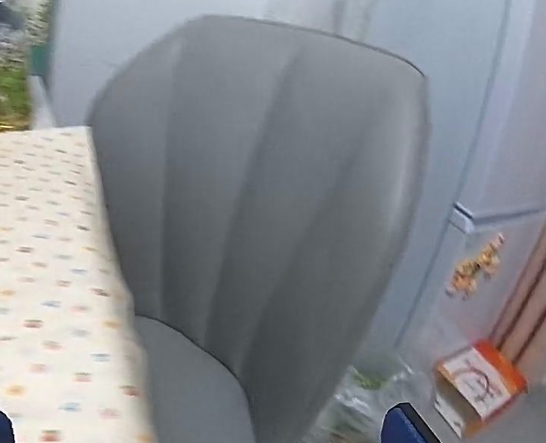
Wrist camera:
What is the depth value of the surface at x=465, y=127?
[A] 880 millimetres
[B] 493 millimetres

A

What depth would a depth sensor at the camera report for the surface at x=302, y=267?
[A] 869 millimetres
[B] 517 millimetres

B

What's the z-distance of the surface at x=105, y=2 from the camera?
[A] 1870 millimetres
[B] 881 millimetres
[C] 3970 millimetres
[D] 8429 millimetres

B

